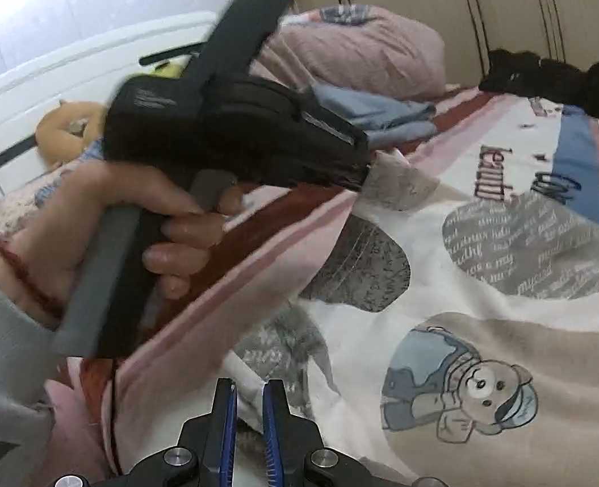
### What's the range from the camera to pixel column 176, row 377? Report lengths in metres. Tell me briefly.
Around 0.213 meters.

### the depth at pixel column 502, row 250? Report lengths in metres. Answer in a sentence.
It's roughly 0.169 meters from the lens.

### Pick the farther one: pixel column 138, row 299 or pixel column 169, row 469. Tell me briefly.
Looks like pixel column 138, row 299.

